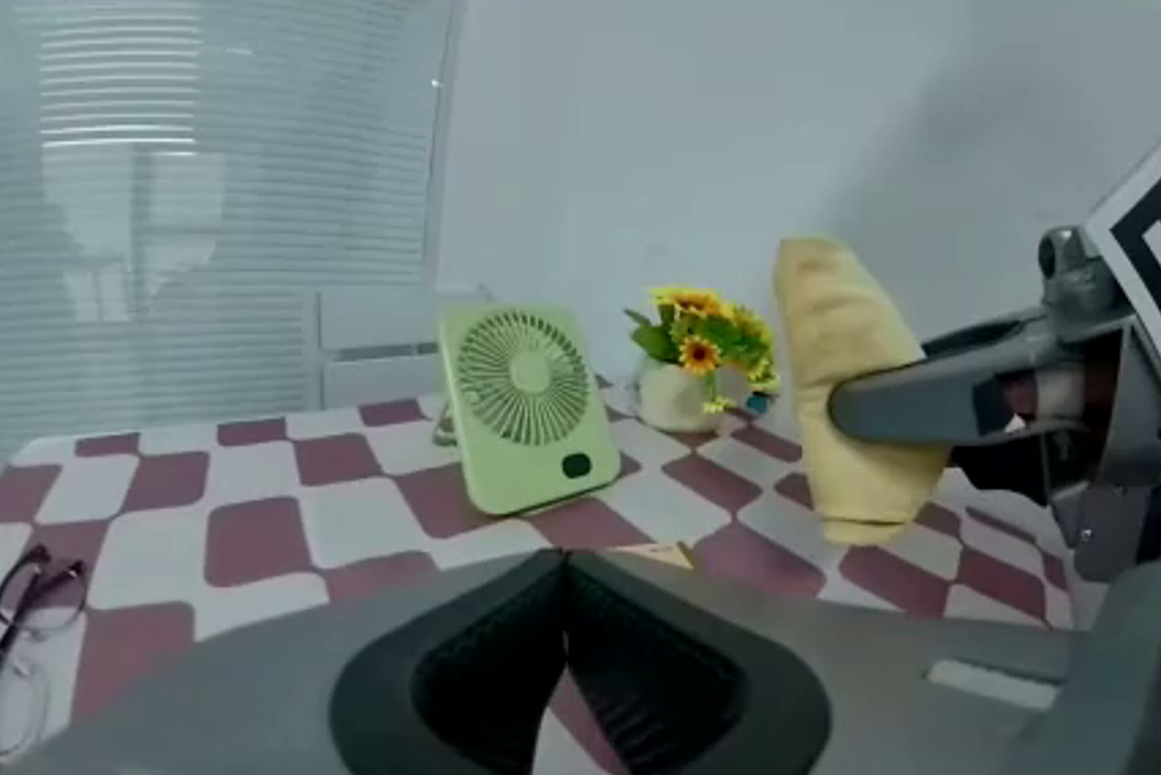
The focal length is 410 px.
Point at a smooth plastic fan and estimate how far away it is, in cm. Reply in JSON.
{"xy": [526, 401], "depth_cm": 30.6}
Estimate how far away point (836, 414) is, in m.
0.160
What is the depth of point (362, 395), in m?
0.707
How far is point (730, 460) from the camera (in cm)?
39.0
